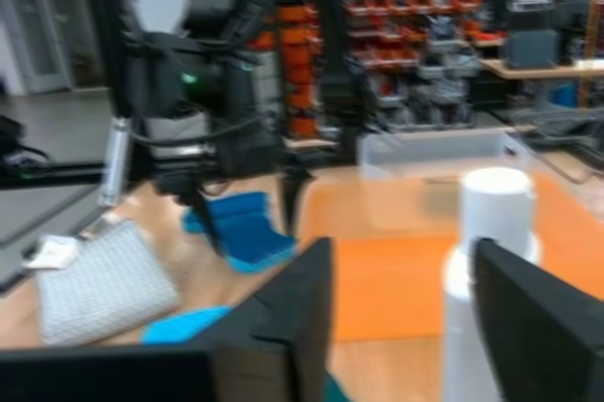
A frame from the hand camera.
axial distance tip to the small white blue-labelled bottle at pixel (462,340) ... 3.3 centimeters
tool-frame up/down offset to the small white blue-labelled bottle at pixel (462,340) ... down: 5.4 centimeters
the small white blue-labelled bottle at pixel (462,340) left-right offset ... right: 2.3 centimeters
